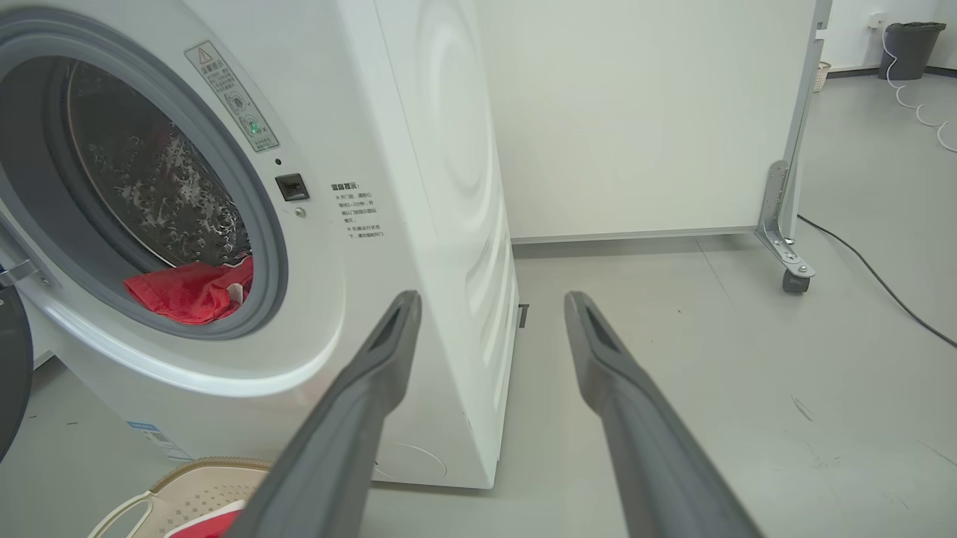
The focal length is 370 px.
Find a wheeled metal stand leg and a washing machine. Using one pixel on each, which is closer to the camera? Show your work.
Wheeled metal stand leg: pixel (798, 273), depth ~ 67.0 cm
Washing machine: pixel (230, 129), depth ~ 25.9 cm
Comparison: 25.9 < 67.0
Closer: washing machine
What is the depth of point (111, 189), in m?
0.423
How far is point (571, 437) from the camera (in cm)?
53.4
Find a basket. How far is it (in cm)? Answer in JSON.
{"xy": [217, 480], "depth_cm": 44.7}
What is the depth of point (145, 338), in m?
0.420
